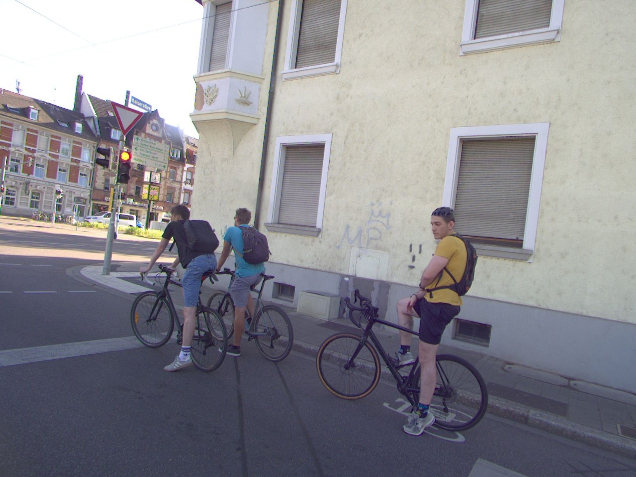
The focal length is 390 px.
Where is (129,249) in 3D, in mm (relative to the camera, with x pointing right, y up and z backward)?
(-9326, -551, -20249)

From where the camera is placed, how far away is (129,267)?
1257cm

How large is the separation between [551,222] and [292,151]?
18.1 feet

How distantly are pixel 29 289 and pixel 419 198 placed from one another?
24.4 ft

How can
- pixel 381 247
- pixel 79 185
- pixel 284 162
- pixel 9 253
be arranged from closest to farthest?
pixel 381 247 → pixel 284 162 → pixel 9 253 → pixel 79 185

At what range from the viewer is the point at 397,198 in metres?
7.24

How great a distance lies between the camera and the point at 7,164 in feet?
162

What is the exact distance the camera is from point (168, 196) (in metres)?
67.2

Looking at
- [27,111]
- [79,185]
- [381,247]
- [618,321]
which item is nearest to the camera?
[618,321]

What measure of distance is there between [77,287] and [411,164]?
733 centimetres

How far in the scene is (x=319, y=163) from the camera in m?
8.50

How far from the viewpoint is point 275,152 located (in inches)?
356

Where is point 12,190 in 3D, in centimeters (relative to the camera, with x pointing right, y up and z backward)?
(-3663, 552, -5014)

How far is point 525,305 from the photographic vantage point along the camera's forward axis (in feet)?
19.2

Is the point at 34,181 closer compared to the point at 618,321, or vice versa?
the point at 618,321

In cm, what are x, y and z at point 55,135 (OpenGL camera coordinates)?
(-3346, 1267, -5310)

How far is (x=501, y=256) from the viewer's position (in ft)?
19.8

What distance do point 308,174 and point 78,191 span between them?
187ft

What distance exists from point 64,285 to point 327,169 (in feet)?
19.9

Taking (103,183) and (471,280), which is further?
(103,183)

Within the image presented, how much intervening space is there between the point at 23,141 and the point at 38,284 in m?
53.0

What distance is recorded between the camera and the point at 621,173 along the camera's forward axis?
530 cm

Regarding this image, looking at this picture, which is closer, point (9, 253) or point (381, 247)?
point (381, 247)
